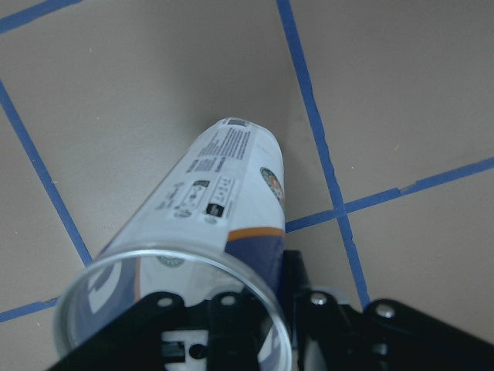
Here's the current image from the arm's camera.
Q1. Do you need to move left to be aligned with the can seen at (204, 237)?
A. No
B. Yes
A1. B.

